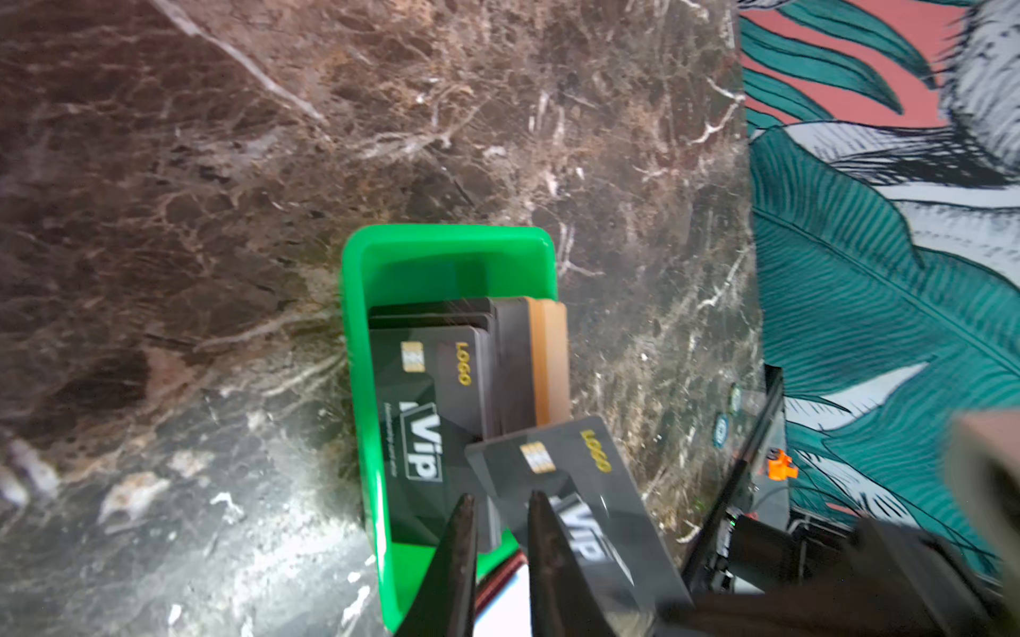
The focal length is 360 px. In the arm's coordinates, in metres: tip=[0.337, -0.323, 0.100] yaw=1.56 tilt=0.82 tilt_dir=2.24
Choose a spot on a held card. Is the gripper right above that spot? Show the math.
Held card: at (575, 470)
Going straight down, the gripper lands at: (392, 446)
Error right in the picture ≈ 0.038 m
Error up in the picture ≈ 0.000 m
Picture right, in the arm's axes = (cos(yaw), sin(yaw)) = (cos(1.56), sin(1.56)) = (0.011, 1.000)
Picture up, in the arm's axes = (-sin(yaw), cos(yaw)) = (-1.000, 0.011)
Move = error right × picture right + error up × picture up = 0.038 × (0.011, 1.000) + 0.000 × (-1.000, 0.011) = (0.000, 0.038) m
New position = tip + move = (0.337, -0.323) + (0.000, 0.038) = (0.337, -0.285) m
Length of the move = √(0.000² + 0.038²) = 0.038 m
Lined up (within 0.02 m)? 0.038 ≥ 0.02, so no
